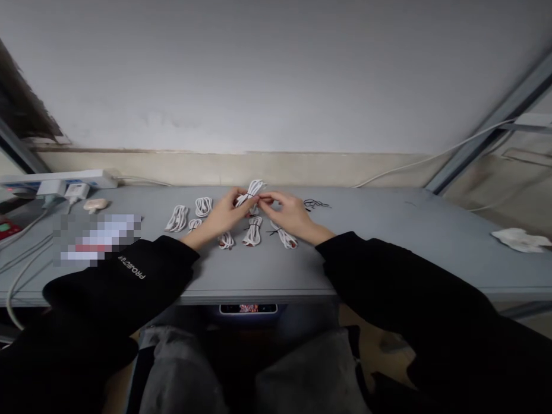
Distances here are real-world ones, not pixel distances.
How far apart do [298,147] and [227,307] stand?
58.4 cm

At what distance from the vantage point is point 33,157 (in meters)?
0.39

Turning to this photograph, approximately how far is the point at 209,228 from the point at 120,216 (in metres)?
0.23

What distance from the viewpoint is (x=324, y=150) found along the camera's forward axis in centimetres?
52.6

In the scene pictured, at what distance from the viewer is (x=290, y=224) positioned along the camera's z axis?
309 mm

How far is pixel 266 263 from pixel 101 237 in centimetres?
31.4

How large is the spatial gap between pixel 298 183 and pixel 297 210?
0.30 meters

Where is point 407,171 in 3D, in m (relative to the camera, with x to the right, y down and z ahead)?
(0.369, -0.134, 0.612)

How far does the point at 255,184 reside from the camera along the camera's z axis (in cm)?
33.2

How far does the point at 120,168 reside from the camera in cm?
46.5

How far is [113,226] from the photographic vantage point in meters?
0.32

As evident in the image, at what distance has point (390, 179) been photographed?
63.0 cm

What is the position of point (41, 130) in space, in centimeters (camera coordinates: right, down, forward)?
(-55.9, -24.4, 36.6)

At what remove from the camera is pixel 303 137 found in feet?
1.61

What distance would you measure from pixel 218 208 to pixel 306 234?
150 mm

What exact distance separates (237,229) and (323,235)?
163 millimetres

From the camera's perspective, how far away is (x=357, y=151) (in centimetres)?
54.7

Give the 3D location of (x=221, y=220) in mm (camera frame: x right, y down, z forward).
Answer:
(-85, 27, 282)
